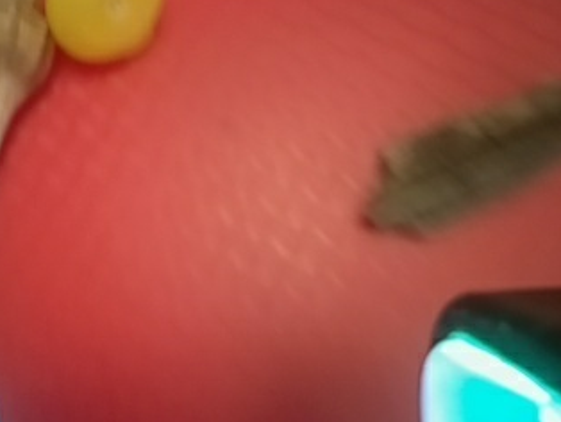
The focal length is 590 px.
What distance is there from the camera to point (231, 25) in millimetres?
166

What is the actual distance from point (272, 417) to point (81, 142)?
89 millimetres

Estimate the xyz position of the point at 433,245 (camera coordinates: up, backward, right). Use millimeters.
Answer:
(-9, -162, 41)

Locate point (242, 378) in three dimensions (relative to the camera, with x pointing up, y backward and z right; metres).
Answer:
(-0.043, -0.153, -0.010)

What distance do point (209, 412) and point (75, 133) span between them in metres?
0.08

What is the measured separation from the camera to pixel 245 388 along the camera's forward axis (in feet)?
0.50

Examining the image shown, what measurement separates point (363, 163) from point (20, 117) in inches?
3.78

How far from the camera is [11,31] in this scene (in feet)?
0.47

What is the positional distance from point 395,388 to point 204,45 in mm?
106

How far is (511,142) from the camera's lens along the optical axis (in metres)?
0.15

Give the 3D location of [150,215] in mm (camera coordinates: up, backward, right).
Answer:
(-1, -157, -34)

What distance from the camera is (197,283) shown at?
0.509ft

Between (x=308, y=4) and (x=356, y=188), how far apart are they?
0.06m

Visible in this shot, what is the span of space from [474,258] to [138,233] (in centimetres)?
8.9

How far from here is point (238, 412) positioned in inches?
5.96

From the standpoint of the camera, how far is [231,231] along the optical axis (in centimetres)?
15.8

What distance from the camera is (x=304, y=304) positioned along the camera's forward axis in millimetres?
157

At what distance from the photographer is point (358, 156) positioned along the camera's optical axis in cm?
16.3
